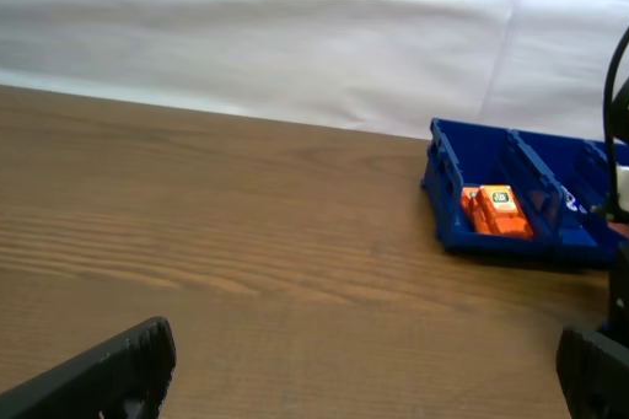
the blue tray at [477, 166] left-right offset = 5in right
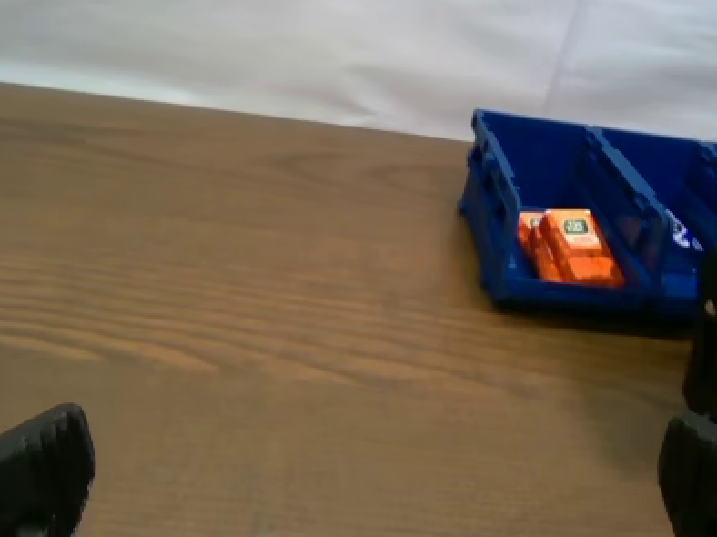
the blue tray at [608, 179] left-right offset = 6in right
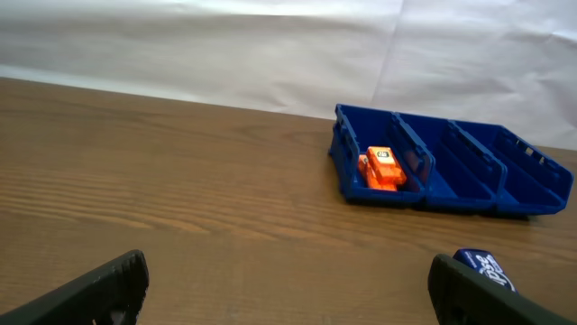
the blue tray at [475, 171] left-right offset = 10in right
